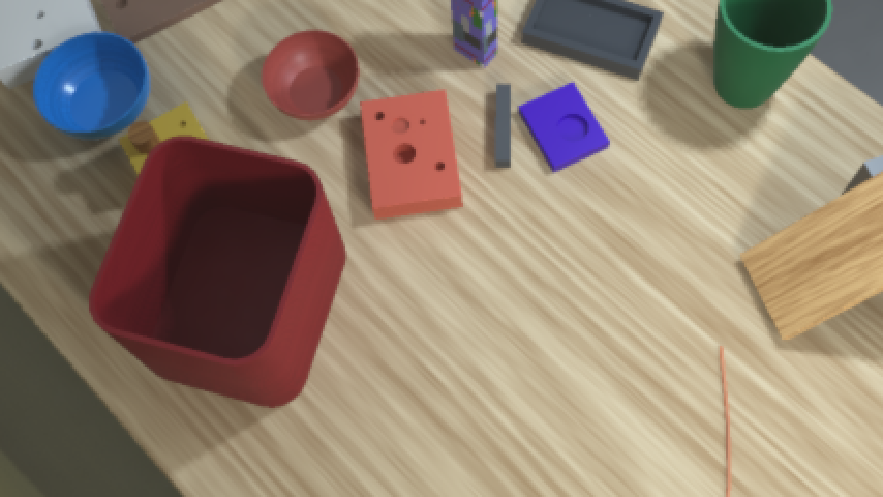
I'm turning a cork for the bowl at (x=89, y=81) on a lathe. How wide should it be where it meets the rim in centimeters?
9.7 centimetres
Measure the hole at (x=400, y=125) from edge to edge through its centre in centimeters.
1.6 centimetres
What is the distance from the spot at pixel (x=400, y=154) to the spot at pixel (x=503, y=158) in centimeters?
9.0 centimetres
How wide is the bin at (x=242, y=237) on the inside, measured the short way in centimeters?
13.2 centimetres
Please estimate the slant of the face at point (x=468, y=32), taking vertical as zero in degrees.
0 degrees
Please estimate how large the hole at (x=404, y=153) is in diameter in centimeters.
2.0 centimetres
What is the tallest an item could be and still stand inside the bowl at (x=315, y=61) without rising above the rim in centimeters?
3.1 centimetres
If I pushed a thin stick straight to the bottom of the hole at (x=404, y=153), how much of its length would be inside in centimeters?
1.5 centimetres
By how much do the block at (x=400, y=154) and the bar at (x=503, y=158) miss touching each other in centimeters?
3.3 centimetres
